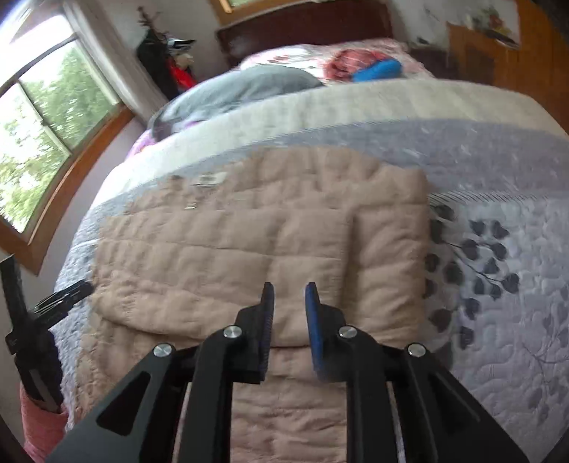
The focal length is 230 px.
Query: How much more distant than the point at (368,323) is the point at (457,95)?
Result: around 14.9 cm
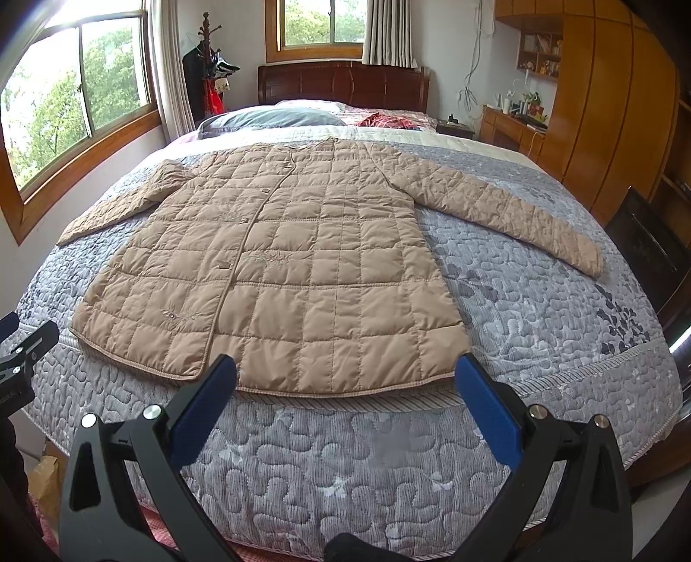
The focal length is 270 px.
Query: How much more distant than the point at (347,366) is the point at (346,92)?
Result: around 200.5 cm
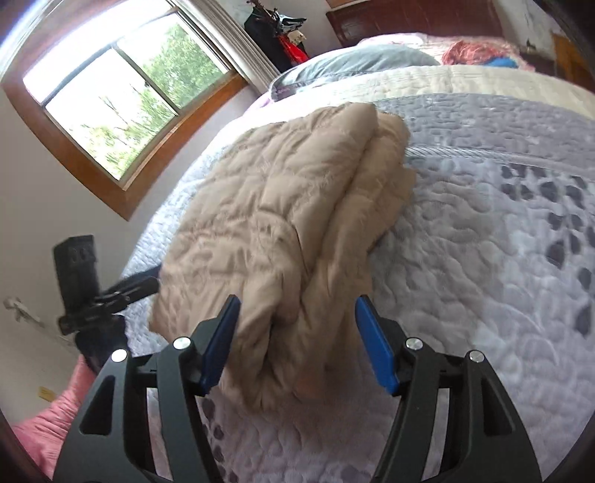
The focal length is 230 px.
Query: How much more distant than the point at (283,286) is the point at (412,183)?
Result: around 6.3 cm
